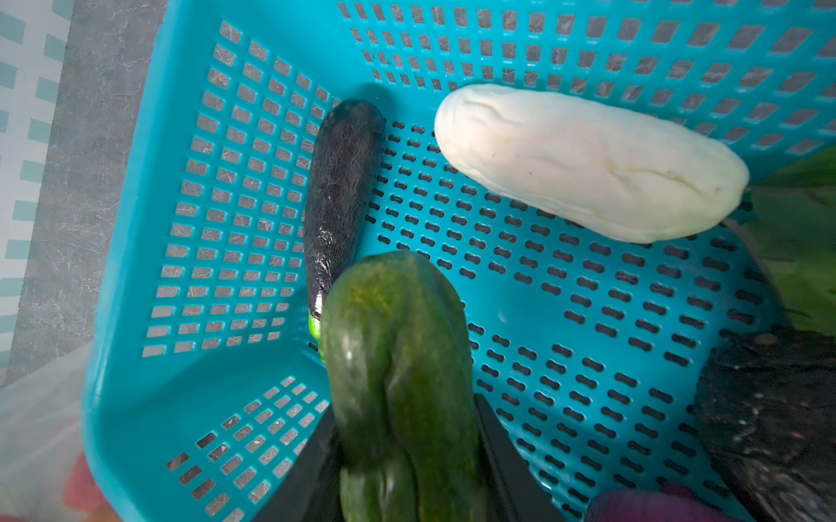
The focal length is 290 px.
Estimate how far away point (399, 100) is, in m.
0.193
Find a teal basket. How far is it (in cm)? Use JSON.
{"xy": [135, 226], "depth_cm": 13.7}
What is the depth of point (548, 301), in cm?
16.1
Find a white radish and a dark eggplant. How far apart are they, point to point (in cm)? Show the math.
White radish: pixel (584, 162), depth ~ 11.3 cm
Dark eggplant: pixel (344, 181), depth ~ 17.1 cm
Offset across the image ~ 10.6 cm
Depth offset = 17.1 - 11.3 = 5.8 cm
Total distance = sqrt(offset across the image**2 + depth offset**2) = sqrt(10.6**2 + 5.8**2) = 12.1 cm
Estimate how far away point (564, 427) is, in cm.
15.8
